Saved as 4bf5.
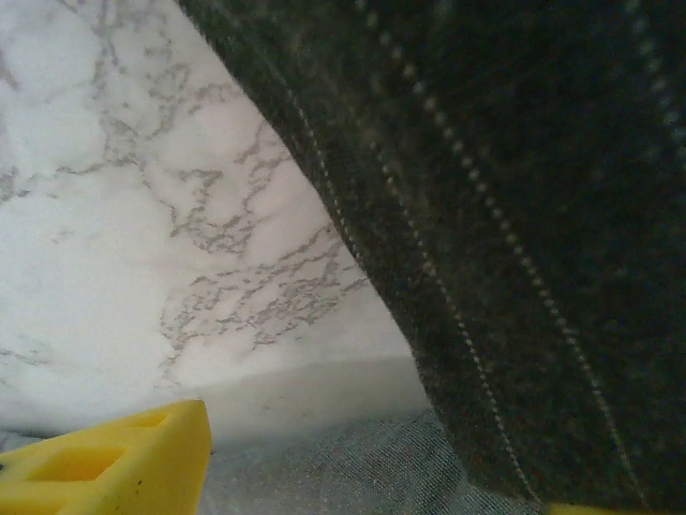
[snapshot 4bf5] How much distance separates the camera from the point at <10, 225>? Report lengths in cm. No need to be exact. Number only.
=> 12
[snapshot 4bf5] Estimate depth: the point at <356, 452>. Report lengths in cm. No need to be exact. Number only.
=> 10
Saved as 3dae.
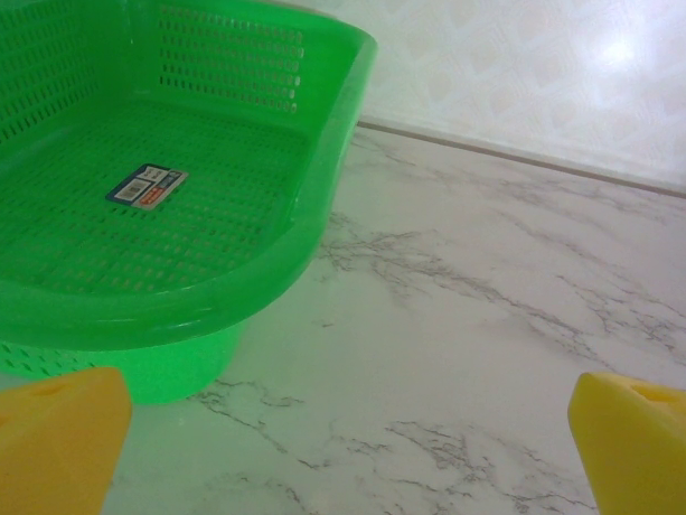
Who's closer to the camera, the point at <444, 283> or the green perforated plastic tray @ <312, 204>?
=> green perforated plastic tray @ <312, 204>
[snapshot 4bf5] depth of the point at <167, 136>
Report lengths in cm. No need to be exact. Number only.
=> 8
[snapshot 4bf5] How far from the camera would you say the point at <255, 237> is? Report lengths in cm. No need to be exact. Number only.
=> 9
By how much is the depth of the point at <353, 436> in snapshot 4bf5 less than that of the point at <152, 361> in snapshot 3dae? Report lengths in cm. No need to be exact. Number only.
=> 5
